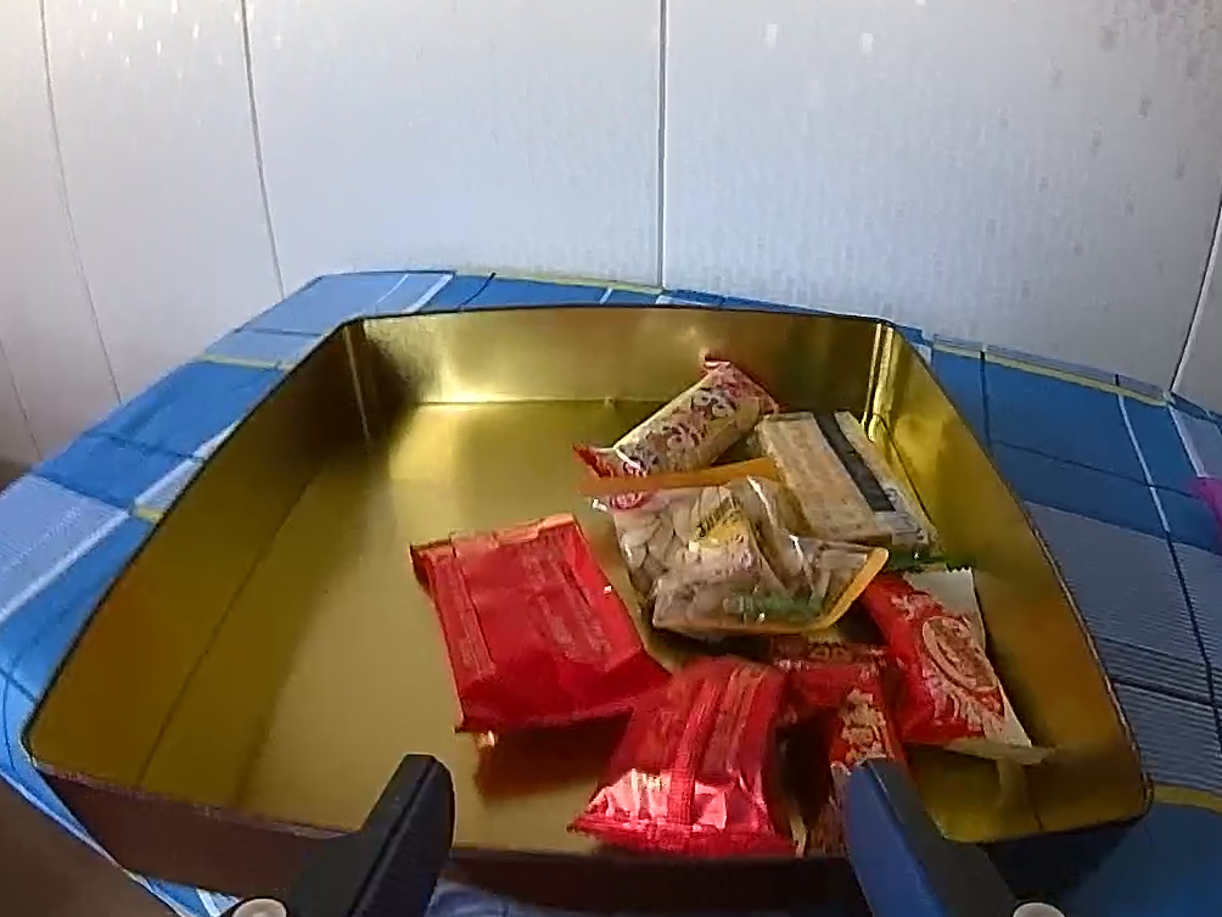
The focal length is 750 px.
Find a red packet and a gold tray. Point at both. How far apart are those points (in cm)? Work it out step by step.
Red packet: at (531, 621), depth: about 21.8 cm
Gold tray: at (226, 574), depth: about 25.0 cm
Offset in the image plane: about 12.5 cm
Depth offset = 25.0 - 21.8 = 3.2 cm
Straight-line distance = sqrt(offset in the image plane^2 + depth offset^2) = sqrt(12.5^2 + 3.2^2) = 12.9 cm
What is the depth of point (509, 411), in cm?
36.9
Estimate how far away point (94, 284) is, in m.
0.727
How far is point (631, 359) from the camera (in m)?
0.361
